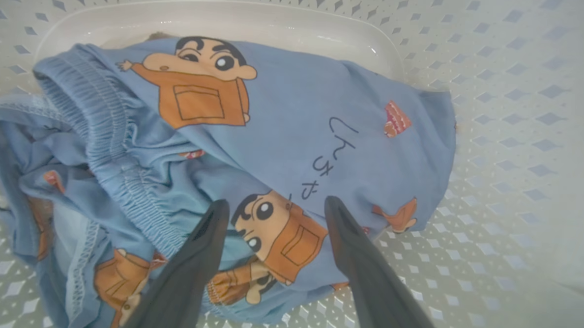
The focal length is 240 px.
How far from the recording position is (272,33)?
153 millimetres

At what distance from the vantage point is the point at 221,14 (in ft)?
0.443

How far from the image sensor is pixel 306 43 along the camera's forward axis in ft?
0.528

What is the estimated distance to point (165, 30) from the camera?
13.0 cm

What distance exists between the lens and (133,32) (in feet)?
0.408

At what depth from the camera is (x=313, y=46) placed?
164 mm

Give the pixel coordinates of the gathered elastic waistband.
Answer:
(112, 151)

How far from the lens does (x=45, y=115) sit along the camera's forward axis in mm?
110
